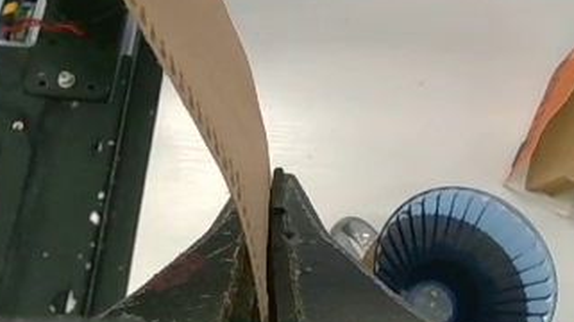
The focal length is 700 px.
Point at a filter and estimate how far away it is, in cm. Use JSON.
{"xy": [460, 254], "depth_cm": 41.3}
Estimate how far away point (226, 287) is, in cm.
8.7
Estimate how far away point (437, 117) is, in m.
0.585
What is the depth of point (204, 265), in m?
0.094
